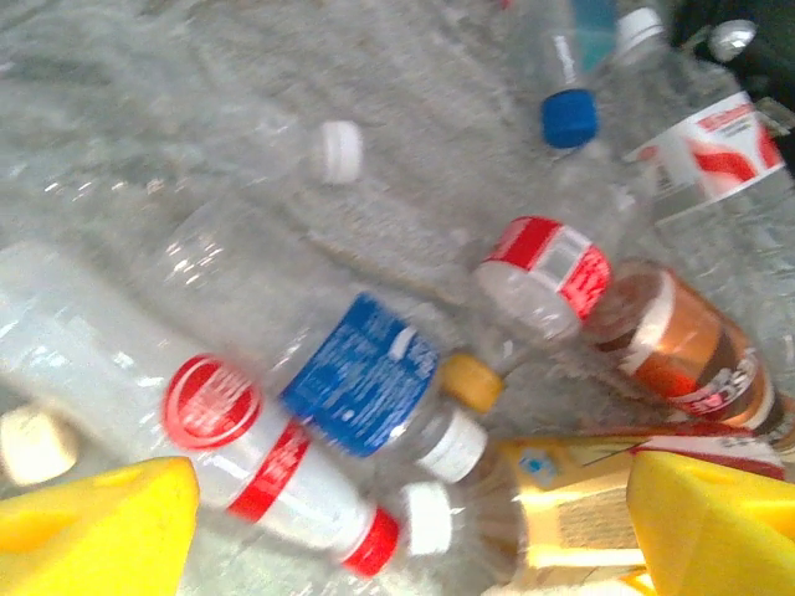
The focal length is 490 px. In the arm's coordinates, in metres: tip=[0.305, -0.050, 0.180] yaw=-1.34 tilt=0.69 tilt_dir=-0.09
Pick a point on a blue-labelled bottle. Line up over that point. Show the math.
Blue-labelled bottle: at (359, 391)
Going straight down, the gripper lands at: (342, 437)
Error right in the picture ≈ 0.005 m
Error up in the picture ≈ 0.018 m
Picture right, in the arm's axes = (cos(yaw), sin(yaw)) = (cos(-1.34), sin(-1.34)) = (0.229, -0.973)
Picture up, in the arm's axes = (-sin(yaw), cos(yaw)) = (0.973, 0.229)
Move = error right × picture right + error up × picture up = 0.005 × (0.229, -0.973) + 0.018 × (0.973, 0.229) = (0.019, -0.001) m
Target = tip + move = (0.305, -0.050) + (0.019, -0.001) = (0.324, -0.051) m
Length of the move = √(0.019² + (-0.001)²) = 0.019 m
Lined up to begin with (within 0.02 m)? 0.019 < 0.02, so yes
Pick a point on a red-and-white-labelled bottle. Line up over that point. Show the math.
Red-and-white-labelled bottle: at (249, 461)
Going straight down, the gripper lands at: (342, 437)
Error right in the picture ≈ -0.037 m
Error up in the picture ≈ -0.010 m
Picture right, in the arm's axes = (cos(yaw), sin(yaw)) = (cos(-1.34), sin(-1.34)) = (0.229, -0.973)
Picture up, in the arm's axes = (-sin(yaw), cos(yaw)) = (0.973, 0.229)
Move = error right × picture right + error up × picture up = -0.037 × (0.229, -0.973) + (-0.010) × (0.973, 0.229) = (-0.018, 0.034) m
Target = tip + move = (0.305, -0.050) + (-0.018, 0.034) = (0.287, -0.016) m
Length of the move = √((-0.018)² + 0.034²) = 0.038 m
Lined up to begin with (within 0.02 m)? 0.038 ≥ 0.02, so no
